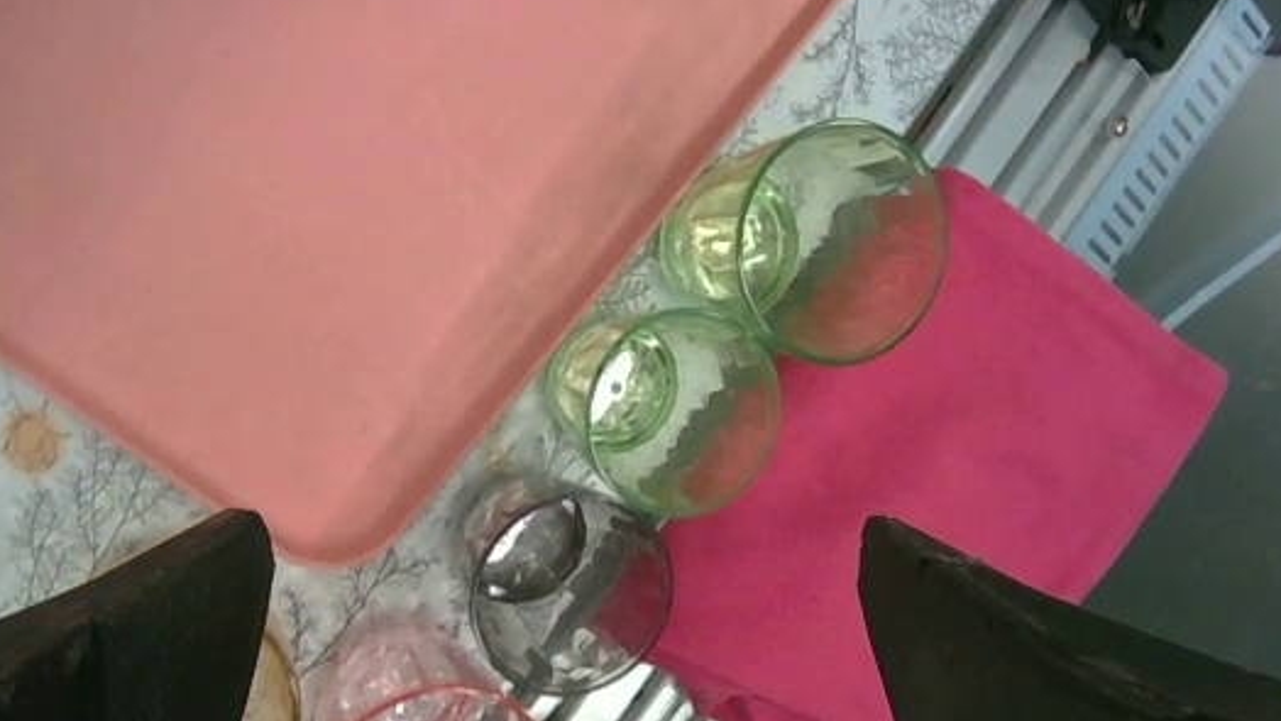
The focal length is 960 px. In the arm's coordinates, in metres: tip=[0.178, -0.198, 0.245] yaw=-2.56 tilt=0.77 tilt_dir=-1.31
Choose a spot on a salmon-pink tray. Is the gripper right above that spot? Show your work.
Salmon-pink tray: at (282, 184)
Where the gripper would land: (391, 377)
Error right in the image ≈ -0.038 m
Error up in the image ≈ 0.073 m
Image right, in the arm's axes = (cos(yaw), sin(yaw)) = (cos(-2.56), sin(-2.56)) = (-0.836, -0.549)
Image up, in the arm's axes = (-sin(yaw), cos(yaw)) = (0.549, -0.836)
Move = error right × image right + error up × image up = -0.038 × (-0.836, -0.549) + 0.073 × (0.549, -0.836) = (0.072, -0.040) m
Goal = tip + move = (0.178, -0.198) + (0.072, -0.040) = (0.250, -0.238) m
Distance to move = √(0.072² + (-0.040)²) = 0.082 m
Lined up (within 0.02 m)? 0.082 ≥ 0.02, so no
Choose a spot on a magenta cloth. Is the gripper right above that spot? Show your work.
Magenta cloth: at (1032, 421)
Where the gripper would land: (391, 377)
Error right in the image ≈ 0.275 m
Error up in the image ≈ -0.024 m
Image right, in the arm's axes = (cos(yaw), sin(yaw)) = (cos(-2.56), sin(-2.56)) = (-0.836, -0.549)
Image up, in the arm's axes = (-sin(yaw), cos(yaw)) = (0.549, -0.836)
Move = error right × image right + error up × image up = 0.275 × (-0.836, -0.549) + (-0.024) × (0.549, -0.836) = (-0.243, -0.131) m
Goal = tip + move = (0.178, -0.198) + (-0.243, -0.131) = (-0.065, -0.329) m
Distance to move = √((-0.243)² + (-0.131)²) = 0.276 m
Lined up (within 0.02 m)? 0.276 ≥ 0.02, so no
